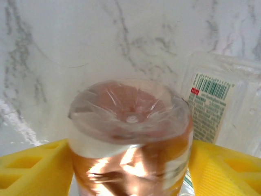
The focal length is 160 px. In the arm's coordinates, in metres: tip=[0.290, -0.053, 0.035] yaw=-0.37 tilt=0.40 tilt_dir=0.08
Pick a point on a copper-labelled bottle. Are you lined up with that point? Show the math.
Copper-labelled bottle: at (131, 130)
Going straight down, the gripper lands at: (131, 147)
Offset right in the picture ~ -0.005 m
Offset up in the picture ~ 0.019 m
Picture right, in the arm's axes = (cos(yaw), sin(yaw)) = (cos(-0.37), sin(-0.37)) = (0.932, -0.362)
Picture up, in the arm's axes = (-sin(yaw), cos(yaw)) = (0.362, 0.932)
Move = offset right * picture right + offset up * picture up = -0.005 * (0.932, -0.362) + 0.019 * (0.362, 0.932) = (0.002, 0.020) m
Target = tip + move = (0.290, -0.053) + (0.002, 0.020) = (0.292, -0.033) m
Distance to move = sqrt(0.002**2 + 0.020**2) = 0.02010 m
Lined up (within 0.02 m)? 0.02010 >= 0.02, so no
